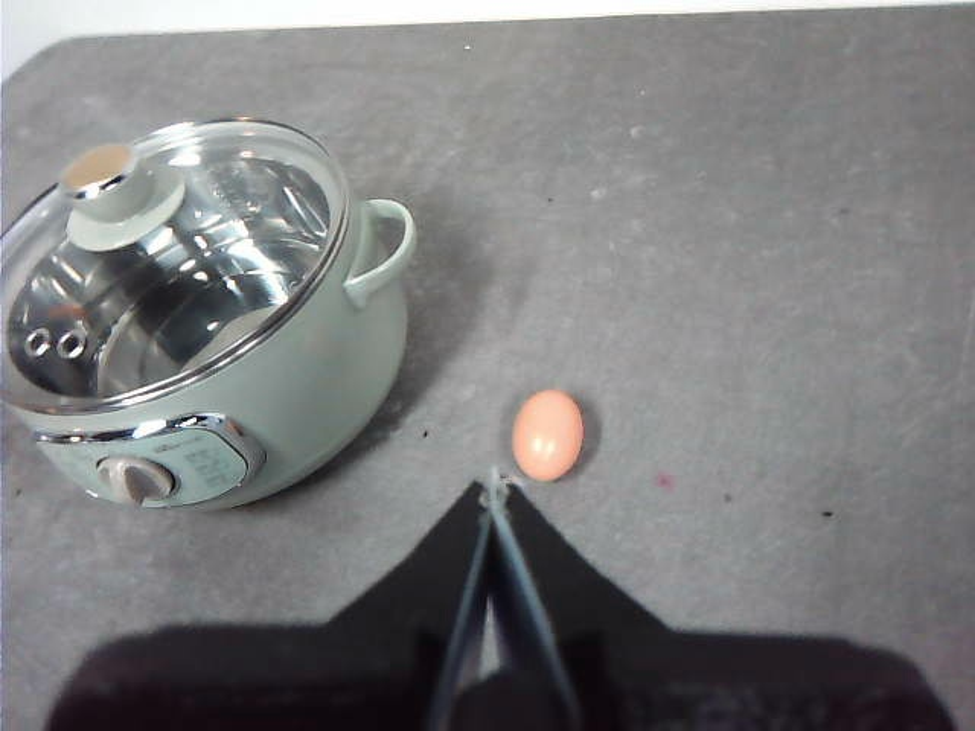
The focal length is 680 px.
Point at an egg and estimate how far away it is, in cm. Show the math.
Location: (547, 433)
Edges: (547, 390), (547, 482)
Size in pixels = 482 − 390 = 92 px
Actual size ≈ 5.6 cm
Distance = focal length × actual size ÷ size in pixels = 680 × 5.6 ÷ 92 = 41.4 cm
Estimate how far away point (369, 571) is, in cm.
41.2
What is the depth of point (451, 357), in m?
0.50
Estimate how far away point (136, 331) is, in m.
0.50
